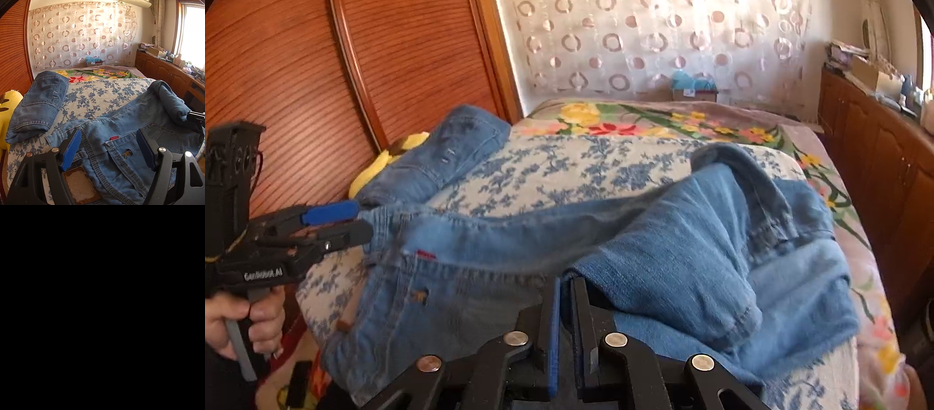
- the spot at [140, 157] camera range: 0.153 m.
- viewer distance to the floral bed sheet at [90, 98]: 0.345 m.
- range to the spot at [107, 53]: 1.919 m.
